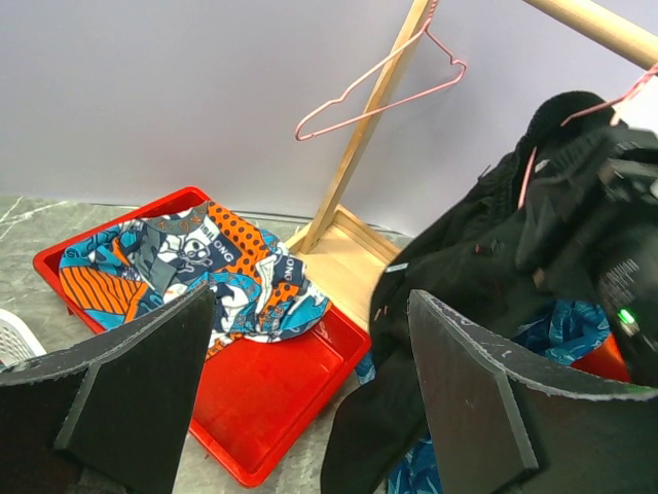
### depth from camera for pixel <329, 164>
About 81.5 centimeters

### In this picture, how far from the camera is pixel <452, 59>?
About 66.5 centimeters

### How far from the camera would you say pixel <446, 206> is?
About 97.9 centimeters

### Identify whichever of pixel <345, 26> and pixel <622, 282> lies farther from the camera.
Pixel <345, 26>

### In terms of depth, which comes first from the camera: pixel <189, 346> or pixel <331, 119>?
Pixel <189, 346>

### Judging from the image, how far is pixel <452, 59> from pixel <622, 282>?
About 59.1 centimeters

